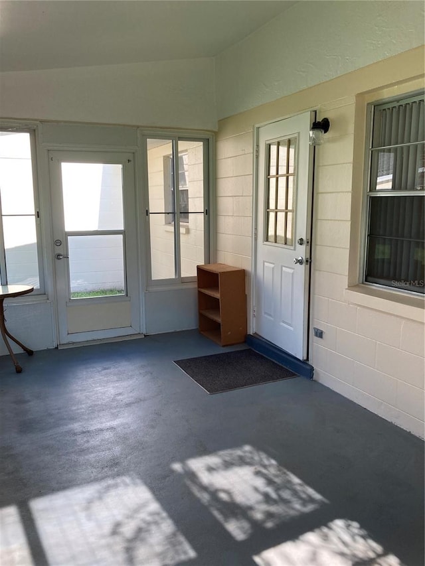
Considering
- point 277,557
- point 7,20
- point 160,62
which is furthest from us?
point 160,62

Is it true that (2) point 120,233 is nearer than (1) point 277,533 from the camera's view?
No

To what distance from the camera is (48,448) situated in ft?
9.02

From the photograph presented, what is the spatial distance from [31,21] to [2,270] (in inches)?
89.9

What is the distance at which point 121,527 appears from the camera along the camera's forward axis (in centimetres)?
209

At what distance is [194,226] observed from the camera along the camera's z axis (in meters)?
5.12

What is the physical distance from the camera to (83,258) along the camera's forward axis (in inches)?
182

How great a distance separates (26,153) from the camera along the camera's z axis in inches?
169

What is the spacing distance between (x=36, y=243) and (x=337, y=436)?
333 centimetres

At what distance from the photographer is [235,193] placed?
15.6ft

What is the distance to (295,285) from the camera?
389 cm

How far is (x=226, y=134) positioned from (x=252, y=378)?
2.67 metres

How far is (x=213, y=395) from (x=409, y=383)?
55.9 inches

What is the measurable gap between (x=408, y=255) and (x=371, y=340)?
2.10ft

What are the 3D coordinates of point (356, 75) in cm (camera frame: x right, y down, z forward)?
(100, -144, 308)

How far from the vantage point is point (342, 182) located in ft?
10.8

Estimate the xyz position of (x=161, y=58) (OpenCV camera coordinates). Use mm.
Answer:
(-515, -2246, 4449)

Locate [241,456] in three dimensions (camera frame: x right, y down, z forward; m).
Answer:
(0.17, 1.03, 2.64)

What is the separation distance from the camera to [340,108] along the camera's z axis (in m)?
3.26

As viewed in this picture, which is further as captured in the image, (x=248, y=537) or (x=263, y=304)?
(x=263, y=304)

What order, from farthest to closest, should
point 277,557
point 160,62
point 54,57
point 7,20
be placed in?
point 160,62, point 54,57, point 7,20, point 277,557

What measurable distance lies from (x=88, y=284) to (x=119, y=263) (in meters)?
0.39

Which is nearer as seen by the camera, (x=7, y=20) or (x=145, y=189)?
(x=7, y=20)
